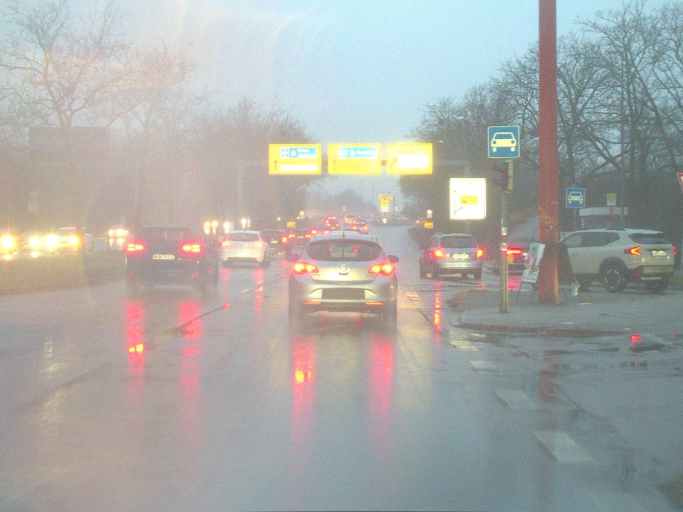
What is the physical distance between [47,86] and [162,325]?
28.8 meters

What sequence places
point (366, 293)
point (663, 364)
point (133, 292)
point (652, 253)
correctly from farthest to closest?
point (663, 364)
point (652, 253)
point (133, 292)
point (366, 293)

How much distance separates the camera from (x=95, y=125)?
200 feet

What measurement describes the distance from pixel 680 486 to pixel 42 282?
2655 centimetres

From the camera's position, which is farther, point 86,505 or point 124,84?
point 124,84

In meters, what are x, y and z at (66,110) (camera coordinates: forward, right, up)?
(56.68, -10.62, 5.59)

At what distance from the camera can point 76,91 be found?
2340 inches

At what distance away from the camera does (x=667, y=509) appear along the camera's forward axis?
27.3 ft

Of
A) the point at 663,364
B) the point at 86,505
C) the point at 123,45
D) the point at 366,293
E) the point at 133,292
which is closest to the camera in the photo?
the point at 86,505

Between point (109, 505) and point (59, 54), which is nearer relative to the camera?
point (109, 505)

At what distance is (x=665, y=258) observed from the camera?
118 ft

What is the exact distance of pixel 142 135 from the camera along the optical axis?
72155 mm

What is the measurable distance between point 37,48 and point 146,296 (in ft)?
95.6

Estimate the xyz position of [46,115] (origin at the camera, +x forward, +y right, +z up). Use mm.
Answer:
(63476, -12762, 6038)

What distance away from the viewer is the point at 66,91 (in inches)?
2342

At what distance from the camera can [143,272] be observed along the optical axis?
32.7m

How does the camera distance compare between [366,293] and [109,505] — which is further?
[366,293]

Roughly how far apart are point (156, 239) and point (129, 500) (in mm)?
24433

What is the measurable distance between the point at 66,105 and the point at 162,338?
26473mm

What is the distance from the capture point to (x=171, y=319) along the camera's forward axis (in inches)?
1280

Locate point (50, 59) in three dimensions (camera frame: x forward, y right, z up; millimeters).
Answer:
(59145, -11748, 7907)

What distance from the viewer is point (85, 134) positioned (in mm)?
60451

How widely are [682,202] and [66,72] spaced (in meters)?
25.7
